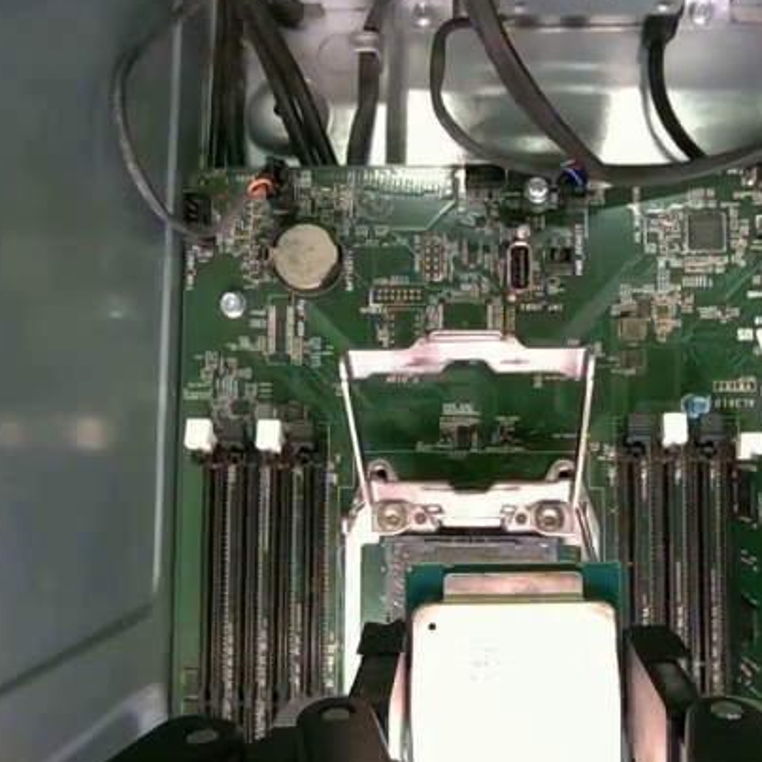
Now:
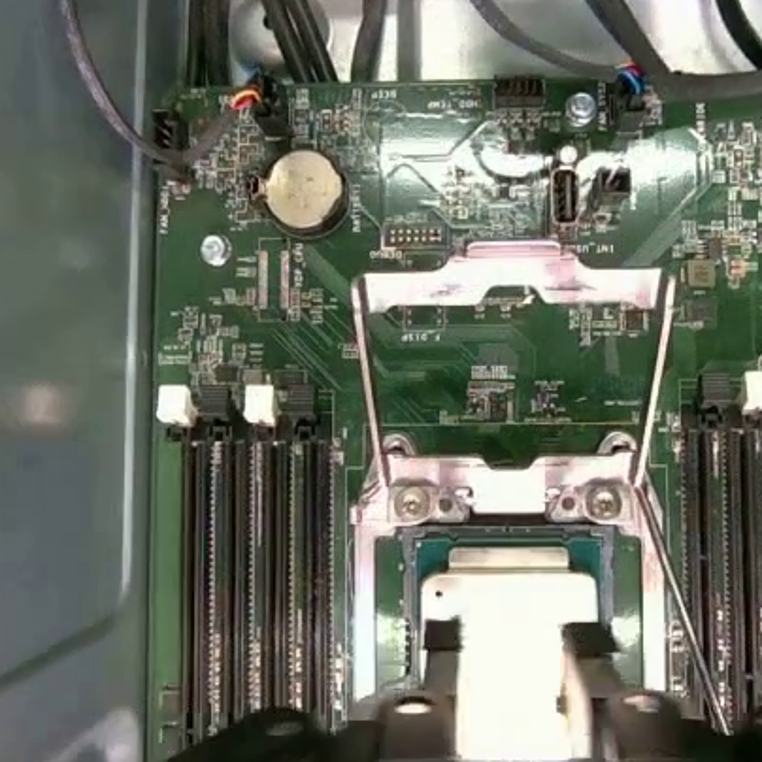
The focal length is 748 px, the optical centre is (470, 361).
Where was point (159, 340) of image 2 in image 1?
[185, 378]
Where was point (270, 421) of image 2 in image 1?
[277, 449]
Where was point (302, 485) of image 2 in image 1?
[302, 501]
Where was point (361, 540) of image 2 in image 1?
[350, 546]
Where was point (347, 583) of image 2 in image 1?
[339, 582]
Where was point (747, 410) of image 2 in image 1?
[666, 444]
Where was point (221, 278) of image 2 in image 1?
[237, 327]
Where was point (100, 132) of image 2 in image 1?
[141, 209]
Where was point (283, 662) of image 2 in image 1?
[285, 647]
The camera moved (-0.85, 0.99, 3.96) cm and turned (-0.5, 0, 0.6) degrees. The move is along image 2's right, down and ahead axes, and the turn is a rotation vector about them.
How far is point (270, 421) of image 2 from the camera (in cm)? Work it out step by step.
In image 1: (277, 449)
Lens distortion: small
Corrected for the turn = (277, 449) rotated by (0.5, 0, -0.6) degrees = (278, 444)
Parallax in y = 444 - 421 = 23 px
Pixels from centre = 444 - 361 = 83 px
Depth = (focal length * move down - pixels from centre * move ahead) / parallax = (748 * 0.99 - 83 * 3.96) / 23 = (740.52 - 328.68) / 23 = 411.84 / 23 = 17.9 cm
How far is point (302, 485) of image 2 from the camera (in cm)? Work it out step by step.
In image 1: (302, 501)
Lens distortion: small
Corrected for the turn = (302, 501) rotated by (0.5, 0, -0.6) degrees = (304, 496)
Parallax in y = 496 - 485 = 11 px
Pixels from centre = 496 - 361 = 135 px
Depth = (focal length * move down - pixels from centre * move ahead) / parallax = (748 * 0.99 - 135 * 3.96) / 11 = (740.52 - 534.6) / 11 = 205.92 / 11 = 18.7 cm
